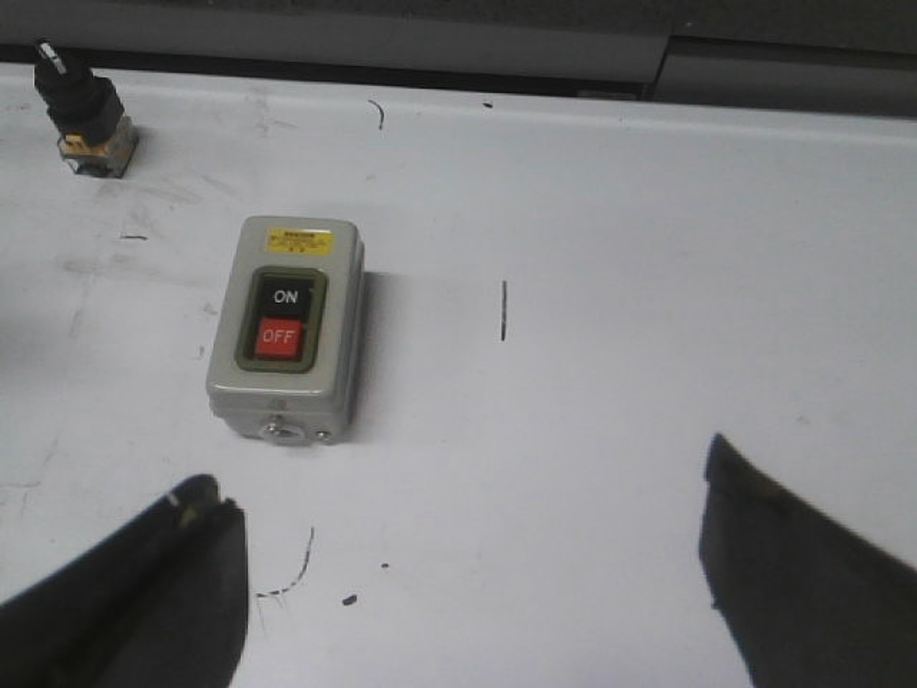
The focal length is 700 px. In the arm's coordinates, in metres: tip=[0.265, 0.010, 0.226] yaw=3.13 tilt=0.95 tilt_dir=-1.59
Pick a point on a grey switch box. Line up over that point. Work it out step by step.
Grey switch box: pixel (284, 330)
Where the gripper would land: below the image
Offset right in the image ~ -0.078 m
Offset up in the image ~ 0.131 m
Image right, in the arm's axes = (cos(yaw), sin(yaw)) = (cos(3.13), sin(3.13)) = (-1.000, 0.012)
Image up, in the arm's axes = (-sin(yaw), cos(yaw)) = (-0.012, -1.000)
Move = offset right * image right + offset up * image up = -0.078 * (-1.000, 0.012) + 0.131 * (-0.012, -1.000) = (0.076, -0.132) m
New position = tip + move = (0.265, 0.010) + (0.076, -0.132) = (0.341, -0.122) m
Distance to move = sqrt(0.076**2 + (-0.132)**2) = 0.152 m
Lined up before moving (within 0.02 m)? 0.152 >= 0.02, so no
